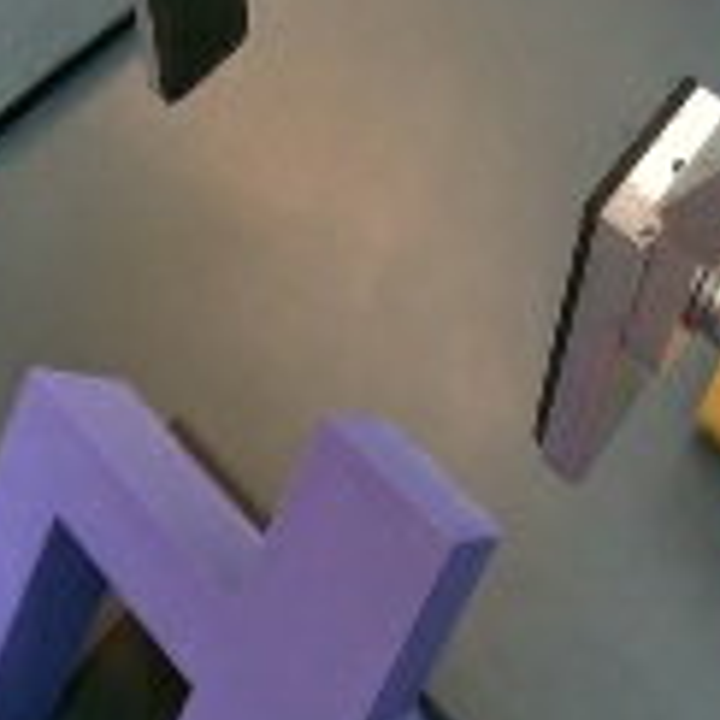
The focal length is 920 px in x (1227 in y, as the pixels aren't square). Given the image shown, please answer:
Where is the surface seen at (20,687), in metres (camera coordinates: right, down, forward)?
(-0.079, 0.057, 0.208)

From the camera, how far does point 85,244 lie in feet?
1.015

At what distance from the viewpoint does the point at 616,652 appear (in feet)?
0.818

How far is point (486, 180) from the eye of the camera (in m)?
0.329

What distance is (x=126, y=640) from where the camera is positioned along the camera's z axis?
0.237 meters

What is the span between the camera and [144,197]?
0.320 m

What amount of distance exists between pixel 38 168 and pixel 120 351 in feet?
0.236

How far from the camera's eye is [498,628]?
25.1cm

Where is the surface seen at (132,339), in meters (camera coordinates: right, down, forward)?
(-0.073, -0.005, 0.292)

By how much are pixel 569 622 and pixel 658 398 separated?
6.7 centimetres

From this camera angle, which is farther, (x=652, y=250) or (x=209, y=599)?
(x=209, y=599)

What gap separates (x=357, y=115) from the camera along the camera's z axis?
1.121ft

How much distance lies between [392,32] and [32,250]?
15.2cm

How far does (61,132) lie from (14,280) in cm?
5.3

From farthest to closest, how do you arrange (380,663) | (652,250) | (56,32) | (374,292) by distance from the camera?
(56,32) → (374,292) → (380,663) → (652,250)

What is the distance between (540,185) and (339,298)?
8.0cm

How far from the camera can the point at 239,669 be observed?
0.558 feet

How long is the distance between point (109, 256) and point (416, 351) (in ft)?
0.347

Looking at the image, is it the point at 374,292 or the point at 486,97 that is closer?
the point at 374,292

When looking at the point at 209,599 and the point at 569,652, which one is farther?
the point at 569,652

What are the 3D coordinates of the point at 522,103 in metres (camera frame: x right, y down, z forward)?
(0.060, -0.071, 0.347)

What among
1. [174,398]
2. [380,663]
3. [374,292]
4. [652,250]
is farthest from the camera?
[374,292]

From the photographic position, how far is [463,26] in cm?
36.6
